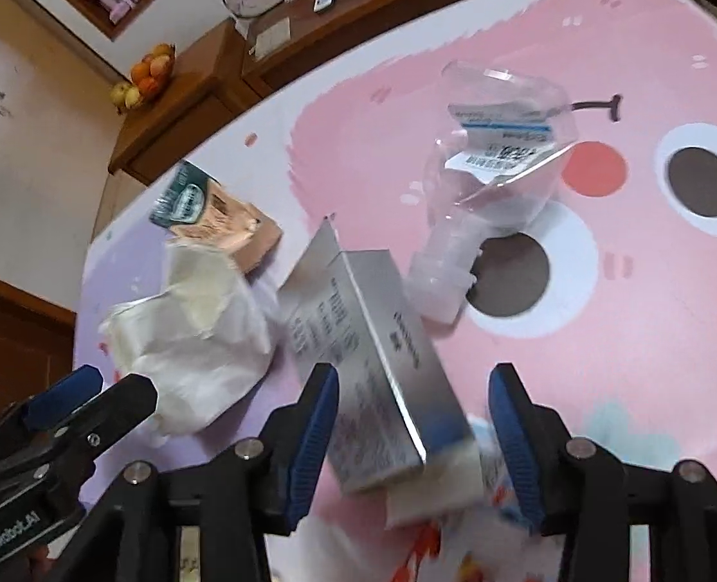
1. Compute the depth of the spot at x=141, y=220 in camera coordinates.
34.6 centimeters from the camera.
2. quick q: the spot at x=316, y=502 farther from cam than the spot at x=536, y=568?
yep
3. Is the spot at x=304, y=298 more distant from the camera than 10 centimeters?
yep
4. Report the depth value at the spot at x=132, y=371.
I'd estimate 15.4 centimeters.
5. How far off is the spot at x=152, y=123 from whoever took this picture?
91.0 centimeters, roughly.
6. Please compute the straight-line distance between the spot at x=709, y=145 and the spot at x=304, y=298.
They're about 21.3 centimeters apart.
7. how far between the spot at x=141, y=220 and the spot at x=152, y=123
I'd say 77.0 centimeters.
